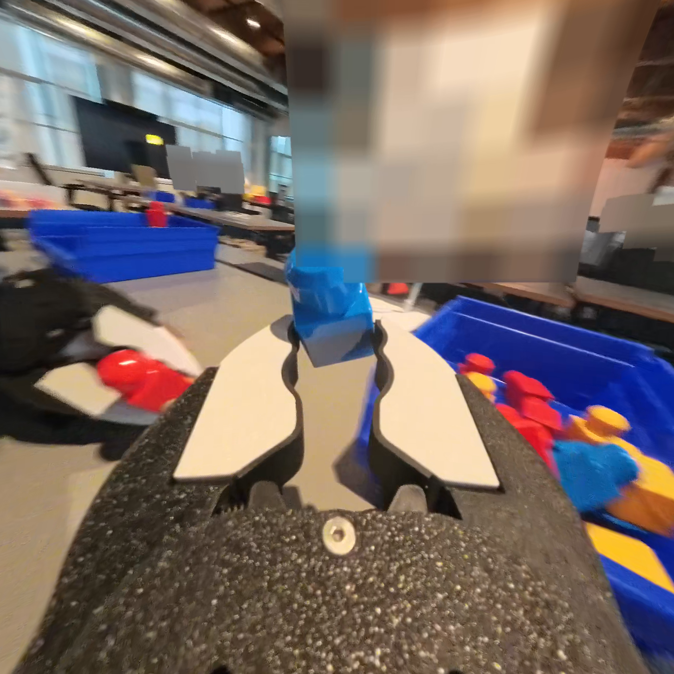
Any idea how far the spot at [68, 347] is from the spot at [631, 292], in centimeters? Just about 231.3 centimeters.
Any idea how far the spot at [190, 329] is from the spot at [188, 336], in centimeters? Just about 2.1 centimeters.
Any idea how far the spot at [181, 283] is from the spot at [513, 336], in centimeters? Just about 62.5 centimeters.
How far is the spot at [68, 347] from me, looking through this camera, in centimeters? 22.5 centimeters or so.
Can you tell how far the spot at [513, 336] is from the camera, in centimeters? Roughly 38.4 centimeters from the viewpoint.
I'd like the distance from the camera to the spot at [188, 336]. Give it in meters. Around 0.408 meters.
